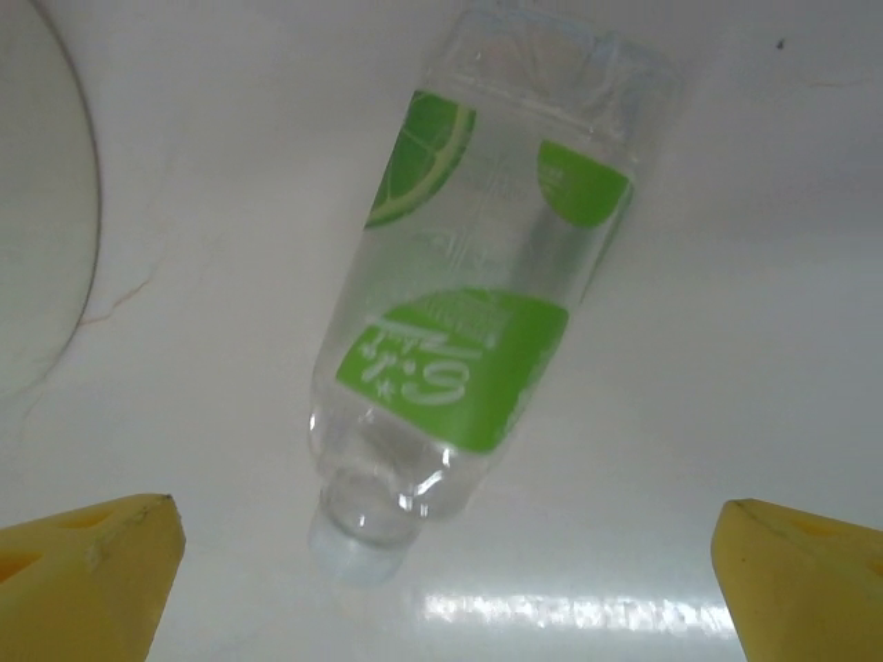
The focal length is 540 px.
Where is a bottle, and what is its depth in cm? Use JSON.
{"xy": [522, 148], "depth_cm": 11.2}
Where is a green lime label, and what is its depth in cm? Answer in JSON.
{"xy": [436, 130], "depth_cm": 11.9}
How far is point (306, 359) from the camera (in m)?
0.206
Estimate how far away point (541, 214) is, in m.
0.113
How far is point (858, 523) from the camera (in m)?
0.149
